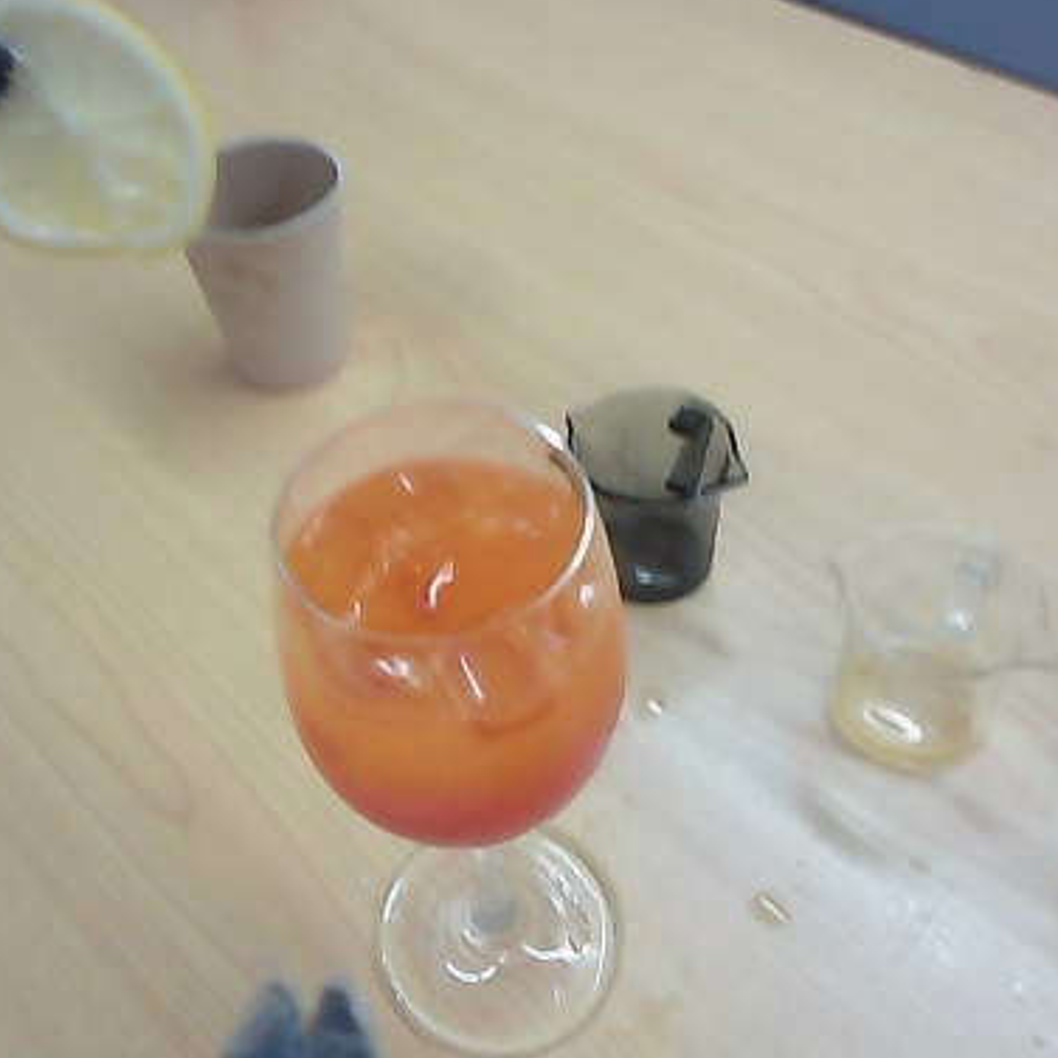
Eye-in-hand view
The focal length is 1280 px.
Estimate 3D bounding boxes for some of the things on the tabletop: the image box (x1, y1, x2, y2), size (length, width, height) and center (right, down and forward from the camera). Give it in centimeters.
- wine glass: [273, 400, 625, 1055], [7.0, 6.9, 19.5], [-1.4, 6.7, 32.4] cm

